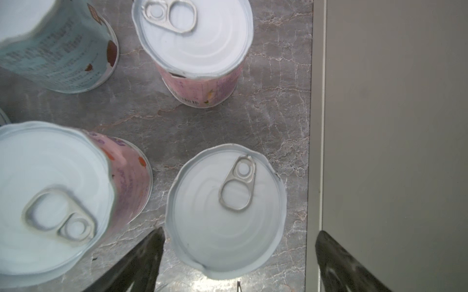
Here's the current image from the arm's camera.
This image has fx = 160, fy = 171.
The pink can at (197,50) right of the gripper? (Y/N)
N

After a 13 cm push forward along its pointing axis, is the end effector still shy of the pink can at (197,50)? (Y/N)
N

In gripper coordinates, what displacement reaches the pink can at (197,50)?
left 3 cm, then up 9 cm, then forward 6 cm

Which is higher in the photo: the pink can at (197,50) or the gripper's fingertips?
the pink can at (197,50)

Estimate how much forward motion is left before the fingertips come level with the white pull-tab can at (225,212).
approximately 1 cm

